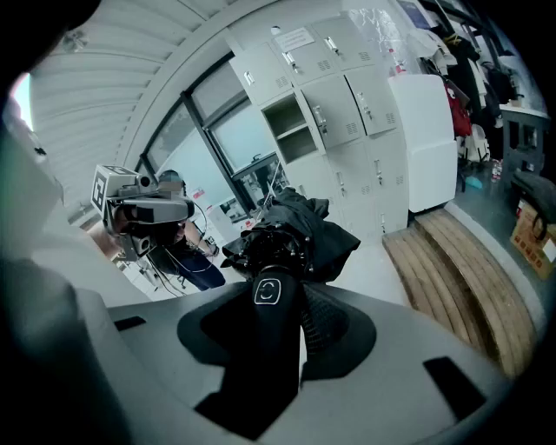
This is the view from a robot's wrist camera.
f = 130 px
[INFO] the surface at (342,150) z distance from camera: 76.3 cm
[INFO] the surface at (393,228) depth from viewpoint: 95.8 cm
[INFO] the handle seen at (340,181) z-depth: 87.8 cm
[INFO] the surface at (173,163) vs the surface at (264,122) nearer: the surface at (264,122)
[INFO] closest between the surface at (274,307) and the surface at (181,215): the surface at (274,307)
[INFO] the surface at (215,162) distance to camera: 170.5 cm
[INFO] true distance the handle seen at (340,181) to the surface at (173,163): 280.7 cm
